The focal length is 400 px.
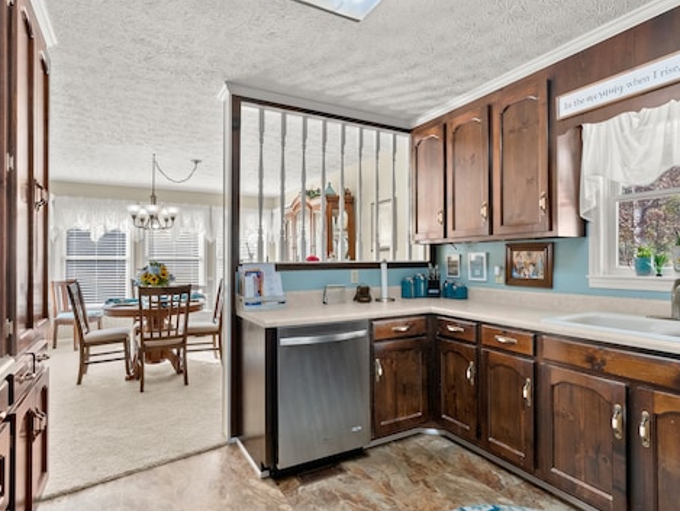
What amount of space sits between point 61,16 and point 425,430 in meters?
3.31

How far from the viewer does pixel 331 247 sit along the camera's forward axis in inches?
189

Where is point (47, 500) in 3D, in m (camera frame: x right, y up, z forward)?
(-1.55, -1.29, 2.05)

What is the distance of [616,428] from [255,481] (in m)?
1.86

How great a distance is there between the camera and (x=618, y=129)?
7.45 ft

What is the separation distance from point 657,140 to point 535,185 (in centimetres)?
61

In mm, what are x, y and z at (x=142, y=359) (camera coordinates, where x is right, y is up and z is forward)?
(-1852, -976, 3706)

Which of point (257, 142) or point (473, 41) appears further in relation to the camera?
point (257, 142)

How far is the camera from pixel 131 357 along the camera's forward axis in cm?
421

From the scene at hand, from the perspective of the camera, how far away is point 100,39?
2.30 metres

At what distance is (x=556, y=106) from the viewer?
2476 mm

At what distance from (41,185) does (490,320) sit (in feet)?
8.22

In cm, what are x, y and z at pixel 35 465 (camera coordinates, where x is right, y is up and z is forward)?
(-138, -95, 177)

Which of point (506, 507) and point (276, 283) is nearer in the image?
point (506, 507)

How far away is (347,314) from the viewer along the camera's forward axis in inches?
100

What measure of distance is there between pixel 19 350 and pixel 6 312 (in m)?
0.18

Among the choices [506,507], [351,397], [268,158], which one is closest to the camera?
[506,507]

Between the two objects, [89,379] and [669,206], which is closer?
[669,206]

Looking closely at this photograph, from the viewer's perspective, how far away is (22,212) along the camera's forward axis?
156 centimetres

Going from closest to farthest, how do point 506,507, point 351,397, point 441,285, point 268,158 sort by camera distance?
point 506,507
point 351,397
point 441,285
point 268,158

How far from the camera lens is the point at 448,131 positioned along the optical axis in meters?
3.19

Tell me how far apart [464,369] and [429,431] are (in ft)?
2.07

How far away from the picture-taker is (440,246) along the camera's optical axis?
144 inches
